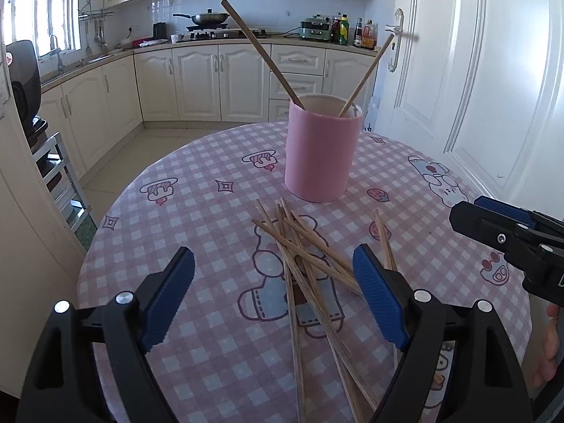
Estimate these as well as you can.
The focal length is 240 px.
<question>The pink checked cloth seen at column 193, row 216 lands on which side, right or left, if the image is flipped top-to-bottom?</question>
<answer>left</answer>
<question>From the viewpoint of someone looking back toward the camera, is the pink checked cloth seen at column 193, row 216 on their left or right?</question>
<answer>right</answer>
